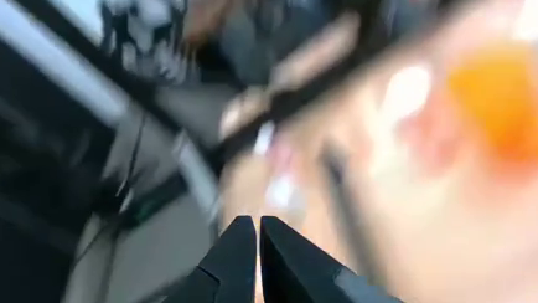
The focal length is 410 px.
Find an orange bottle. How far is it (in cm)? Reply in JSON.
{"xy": [496, 85], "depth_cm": 20.6}
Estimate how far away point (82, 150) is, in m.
3.739
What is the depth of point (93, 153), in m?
3.827
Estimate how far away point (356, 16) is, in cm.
61.0
